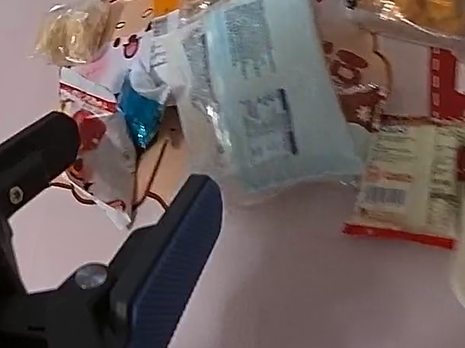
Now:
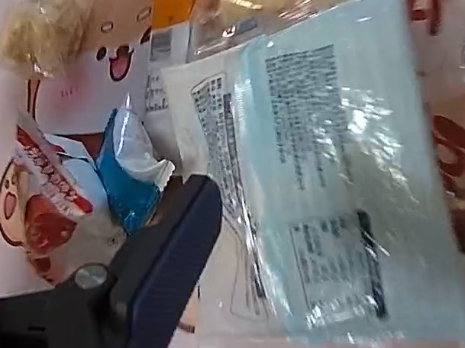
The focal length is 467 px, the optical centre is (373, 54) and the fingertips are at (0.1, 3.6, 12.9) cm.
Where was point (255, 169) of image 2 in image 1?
[218, 73]
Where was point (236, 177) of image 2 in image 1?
[208, 79]
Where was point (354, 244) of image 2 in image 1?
[277, 109]
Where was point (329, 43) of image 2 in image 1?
out of view
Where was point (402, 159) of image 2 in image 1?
[304, 59]
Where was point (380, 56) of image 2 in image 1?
[290, 2]
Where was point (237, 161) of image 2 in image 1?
[209, 70]
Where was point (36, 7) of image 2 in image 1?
[68, 12]
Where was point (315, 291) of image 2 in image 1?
[254, 142]
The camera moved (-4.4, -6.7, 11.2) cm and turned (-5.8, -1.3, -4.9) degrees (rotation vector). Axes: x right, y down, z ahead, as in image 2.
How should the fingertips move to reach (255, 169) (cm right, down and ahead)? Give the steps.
Match in image 1: (218, 73)
Lens distortion: small
Corrected for the turn = (218, 73) rotated by (5.8, 1.3, 4.9) degrees = (230, 13)
Parallax in y = 13 - 169 = -156 px
Pixels from centre = 13 - 54 = -41 px
Depth = (focal length * move down - pixels from centre * move ahead) / parallax = (467 * (-6.7) - (-41) * 11.2) / (-156) = (-3128.9 - (-459.2)) / (-156) = -2669.7 / (-156) = 17.1 cm
Right of the camera: about -4.5 cm
Down from the camera: about 4.4 cm
Offset = (right, down, depth) - fingertips = (-4.5, 4.4, 17.1) - (0.1, 3.6, 12.9) = (-4.6, 0.8, 4.2) cm
Is that point where the fingertips would close? no
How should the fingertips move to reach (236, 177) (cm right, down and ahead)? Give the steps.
Match in image 1: (208, 79)
Lens distortion: significant, but it mostly cancels in the depth
Corrected for the turn = (208, 79) rotated by (5.8, 1.3, 4.9) degrees = (220, 18)
Parallax in y = 18 - 177 = -159 px
Pixels from centre = 18 - 54 = -36 px
Depth = (focal length * move down - pixels from centre * move ahead) / parallax = (467 * (-6.7) - (-36) * 11.2) / (-159) = (-3128.9 - (-403.2)) / (-159) = -2725.7 / (-159) = 17.1 cm
Right of the camera: about -5.3 cm
Down from the camera: about 4.8 cm
Offset = (right, down, depth) - fingertips = (-5.3, 4.8, 17.1) - (0.1, 3.6, 12.9) = (-5.4, 1.2, 4.2) cm
Is that point where the fingertips would close? no
